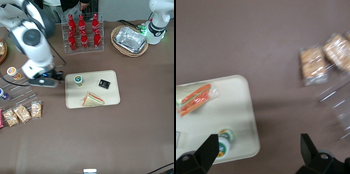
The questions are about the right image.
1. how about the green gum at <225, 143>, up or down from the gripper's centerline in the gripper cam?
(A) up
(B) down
(B)
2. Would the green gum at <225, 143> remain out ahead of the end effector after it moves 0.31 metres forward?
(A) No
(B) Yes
(A)
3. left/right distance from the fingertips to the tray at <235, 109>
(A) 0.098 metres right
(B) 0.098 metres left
(B)
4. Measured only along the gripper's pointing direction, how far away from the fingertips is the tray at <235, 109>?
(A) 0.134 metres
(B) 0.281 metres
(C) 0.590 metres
(B)
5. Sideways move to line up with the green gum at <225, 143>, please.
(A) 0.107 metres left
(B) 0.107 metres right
(A)
